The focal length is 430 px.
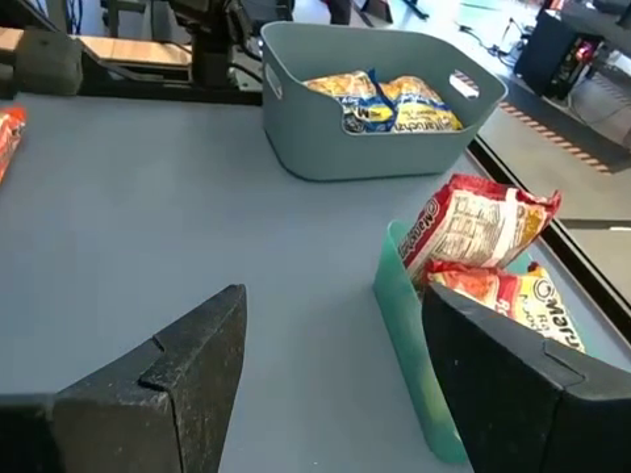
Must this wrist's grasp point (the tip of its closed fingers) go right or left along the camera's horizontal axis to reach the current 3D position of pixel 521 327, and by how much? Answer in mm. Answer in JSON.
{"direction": "right", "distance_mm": 31}

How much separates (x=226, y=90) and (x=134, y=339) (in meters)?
0.385

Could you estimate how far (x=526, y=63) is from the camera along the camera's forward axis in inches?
140.74

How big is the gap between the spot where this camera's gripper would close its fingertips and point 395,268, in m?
0.250

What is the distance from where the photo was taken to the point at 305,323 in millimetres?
357

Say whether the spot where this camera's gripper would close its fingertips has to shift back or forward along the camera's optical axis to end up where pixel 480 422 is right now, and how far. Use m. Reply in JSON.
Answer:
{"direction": "back", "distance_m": 0.026}

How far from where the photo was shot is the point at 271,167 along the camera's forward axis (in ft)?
1.662

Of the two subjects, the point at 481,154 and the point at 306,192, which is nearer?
the point at 306,192

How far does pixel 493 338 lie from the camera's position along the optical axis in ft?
0.257

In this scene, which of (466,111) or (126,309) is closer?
(126,309)

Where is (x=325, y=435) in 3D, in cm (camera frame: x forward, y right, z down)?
(29.4, 0.7, 13.6)

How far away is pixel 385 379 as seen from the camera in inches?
13.21

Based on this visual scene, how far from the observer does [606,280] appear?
0.464 meters

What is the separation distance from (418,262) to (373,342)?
0.248 ft

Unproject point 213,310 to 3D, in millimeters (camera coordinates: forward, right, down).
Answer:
(88, -21, 15)

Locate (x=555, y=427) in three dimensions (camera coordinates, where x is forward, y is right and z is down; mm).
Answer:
(63, 35, 28)

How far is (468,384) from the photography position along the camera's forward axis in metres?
0.087

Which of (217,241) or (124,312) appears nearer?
(124,312)

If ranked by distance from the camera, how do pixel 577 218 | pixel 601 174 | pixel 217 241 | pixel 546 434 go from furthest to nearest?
pixel 601 174, pixel 577 218, pixel 217 241, pixel 546 434

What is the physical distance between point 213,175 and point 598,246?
219.0 centimetres

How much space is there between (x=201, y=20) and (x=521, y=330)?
0.548 meters

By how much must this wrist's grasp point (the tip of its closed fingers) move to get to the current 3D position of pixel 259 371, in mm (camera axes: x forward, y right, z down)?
(208, -50, 80)

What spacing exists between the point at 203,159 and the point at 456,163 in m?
0.346

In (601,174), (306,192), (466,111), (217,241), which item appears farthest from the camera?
(601,174)

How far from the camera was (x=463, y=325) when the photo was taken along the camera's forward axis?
3.49 inches

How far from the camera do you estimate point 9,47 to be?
11.73 inches

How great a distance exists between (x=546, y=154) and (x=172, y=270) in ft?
9.420
